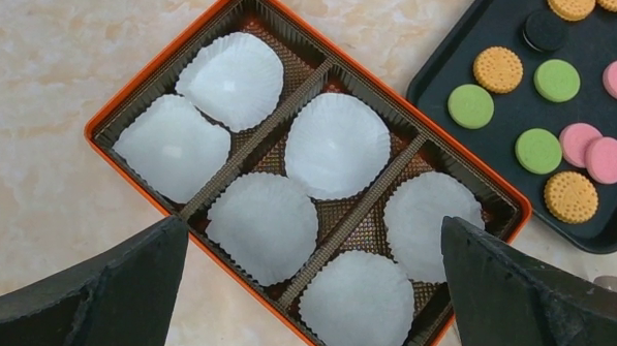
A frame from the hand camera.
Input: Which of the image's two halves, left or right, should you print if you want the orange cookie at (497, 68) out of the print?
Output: left
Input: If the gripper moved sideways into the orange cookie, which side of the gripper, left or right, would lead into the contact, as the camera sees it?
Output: right
